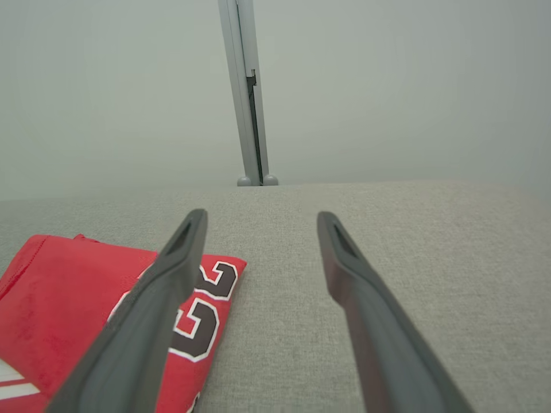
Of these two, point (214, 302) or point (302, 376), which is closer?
point (302, 376)

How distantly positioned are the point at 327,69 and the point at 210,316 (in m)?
0.563

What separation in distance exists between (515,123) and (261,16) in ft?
1.942

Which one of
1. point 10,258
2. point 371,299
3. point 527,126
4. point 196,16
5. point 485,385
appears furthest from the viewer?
point 527,126

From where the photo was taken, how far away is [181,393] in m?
0.162

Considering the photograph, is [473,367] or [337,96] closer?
[473,367]

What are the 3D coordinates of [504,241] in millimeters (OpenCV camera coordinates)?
(235, 36, 290)

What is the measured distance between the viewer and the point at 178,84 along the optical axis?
2.072 ft

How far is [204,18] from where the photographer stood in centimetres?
55.8

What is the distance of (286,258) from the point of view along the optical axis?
0.282 m

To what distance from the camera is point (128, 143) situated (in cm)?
72.1

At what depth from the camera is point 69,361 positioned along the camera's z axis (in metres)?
0.185

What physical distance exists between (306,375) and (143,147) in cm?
70.2

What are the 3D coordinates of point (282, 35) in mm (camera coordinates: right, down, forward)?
(15, -352, 569)

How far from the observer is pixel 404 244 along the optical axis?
0.294 meters

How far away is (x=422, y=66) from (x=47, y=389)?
2.392 feet

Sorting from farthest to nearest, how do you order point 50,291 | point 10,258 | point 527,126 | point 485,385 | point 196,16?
1. point 527,126
2. point 196,16
3. point 10,258
4. point 50,291
5. point 485,385

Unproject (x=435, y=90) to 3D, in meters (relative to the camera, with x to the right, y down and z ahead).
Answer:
(0.340, -0.246, 0.595)

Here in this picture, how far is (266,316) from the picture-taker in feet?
0.747

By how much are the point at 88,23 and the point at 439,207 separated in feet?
2.500

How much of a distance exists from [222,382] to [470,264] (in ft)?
0.783

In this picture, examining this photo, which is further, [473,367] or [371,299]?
[473,367]

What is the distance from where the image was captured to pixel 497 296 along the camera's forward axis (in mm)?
232
